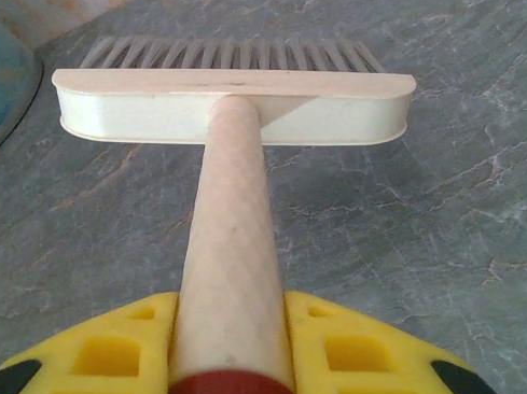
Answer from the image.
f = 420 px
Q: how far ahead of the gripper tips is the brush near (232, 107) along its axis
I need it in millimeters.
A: 82 mm
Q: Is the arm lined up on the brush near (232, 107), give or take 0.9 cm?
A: no
